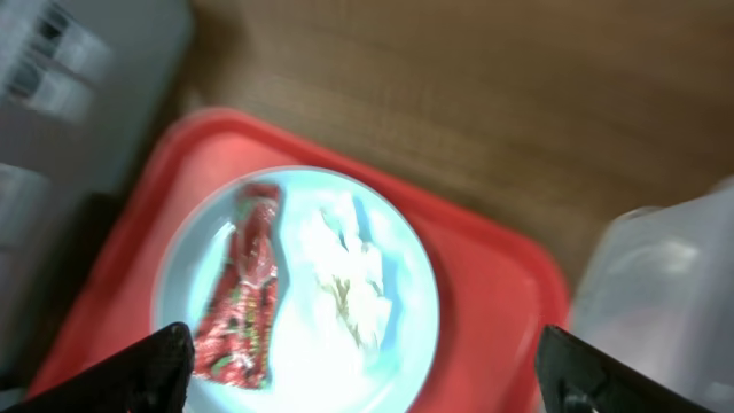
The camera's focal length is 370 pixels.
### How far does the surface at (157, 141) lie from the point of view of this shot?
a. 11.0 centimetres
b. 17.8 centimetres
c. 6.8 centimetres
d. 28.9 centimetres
d. 28.9 centimetres

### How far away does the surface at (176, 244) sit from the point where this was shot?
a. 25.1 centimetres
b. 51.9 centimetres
a. 25.1 centimetres

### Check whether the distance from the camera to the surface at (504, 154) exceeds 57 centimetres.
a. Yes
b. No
b. No

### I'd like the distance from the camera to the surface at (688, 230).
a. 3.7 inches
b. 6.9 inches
b. 6.9 inches

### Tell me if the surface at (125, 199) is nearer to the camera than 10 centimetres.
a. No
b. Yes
a. No

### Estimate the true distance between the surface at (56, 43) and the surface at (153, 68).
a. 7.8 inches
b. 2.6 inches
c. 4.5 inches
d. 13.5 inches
b. 2.6 inches

